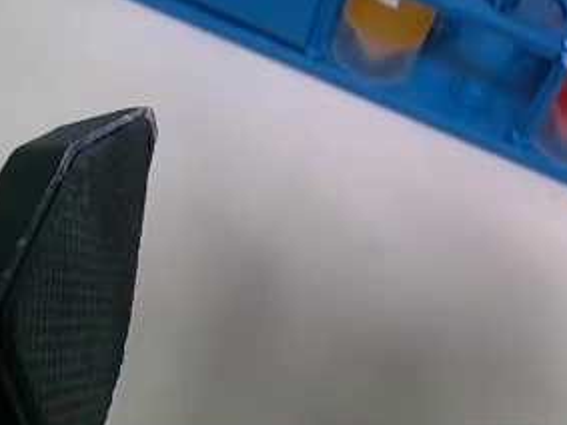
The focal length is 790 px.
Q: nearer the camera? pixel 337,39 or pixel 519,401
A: pixel 519,401
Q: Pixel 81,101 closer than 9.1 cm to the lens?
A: nope
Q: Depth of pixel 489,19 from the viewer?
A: 21.0 cm
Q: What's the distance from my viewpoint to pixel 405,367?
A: 19.7 cm
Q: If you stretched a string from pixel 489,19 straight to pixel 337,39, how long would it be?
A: 4.9 cm
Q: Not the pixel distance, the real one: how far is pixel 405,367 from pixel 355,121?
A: 8.0 cm
